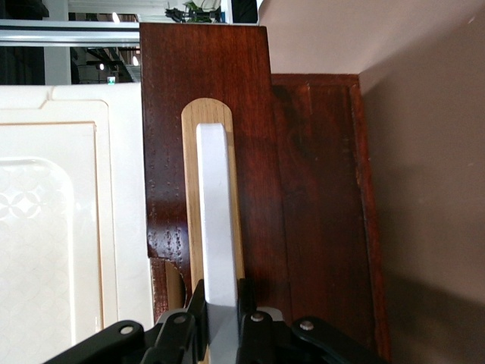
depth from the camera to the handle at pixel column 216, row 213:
143 mm
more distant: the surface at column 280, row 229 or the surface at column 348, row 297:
The surface at column 348, row 297
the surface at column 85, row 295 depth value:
242 mm
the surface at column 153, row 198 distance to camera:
167 mm
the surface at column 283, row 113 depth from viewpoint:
274 mm
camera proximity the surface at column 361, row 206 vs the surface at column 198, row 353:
The surface at column 198, row 353
